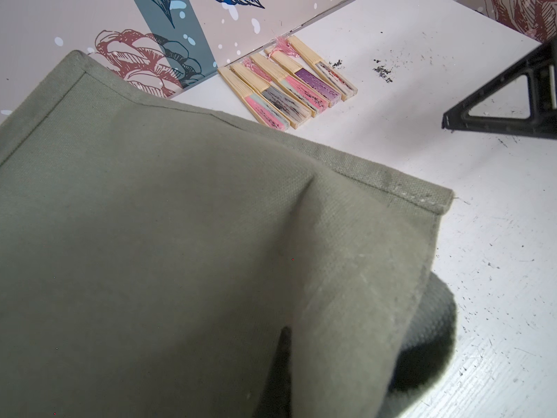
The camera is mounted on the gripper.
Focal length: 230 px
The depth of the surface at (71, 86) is 186 millimetres.
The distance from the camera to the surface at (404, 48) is 450 millimetres.
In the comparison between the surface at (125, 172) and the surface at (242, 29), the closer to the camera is the surface at (125, 172).
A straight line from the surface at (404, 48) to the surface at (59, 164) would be 563 millimetres long.
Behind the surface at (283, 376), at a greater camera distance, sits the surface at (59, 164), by 101 millimetres.
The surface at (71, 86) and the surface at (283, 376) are 236 millimetres apart.
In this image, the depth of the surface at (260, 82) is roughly 444 millimetres.
